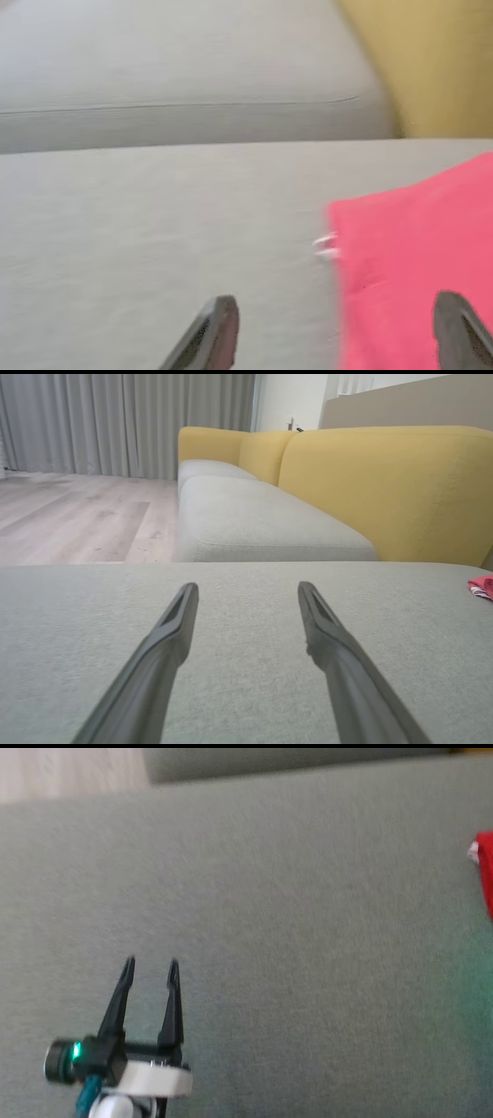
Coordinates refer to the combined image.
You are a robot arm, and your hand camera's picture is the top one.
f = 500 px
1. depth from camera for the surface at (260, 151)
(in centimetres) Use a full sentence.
The camera is separated from the surface at (260, 151) by 37.1cm.
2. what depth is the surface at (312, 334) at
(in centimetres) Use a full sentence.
The range from the camera to the surface at (312, 334) is 20.7cm.
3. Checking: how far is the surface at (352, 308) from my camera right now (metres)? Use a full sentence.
Seen from the camera, the surface at (352, 308) lies at a depth of 0.181m.
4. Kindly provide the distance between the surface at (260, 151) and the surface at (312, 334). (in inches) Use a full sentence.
Between the surface at (260, 151) and the surface at (312, 334), the distance is 7.3in.
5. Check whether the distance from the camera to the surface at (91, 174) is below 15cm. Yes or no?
No
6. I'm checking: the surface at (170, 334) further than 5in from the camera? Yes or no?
Yes
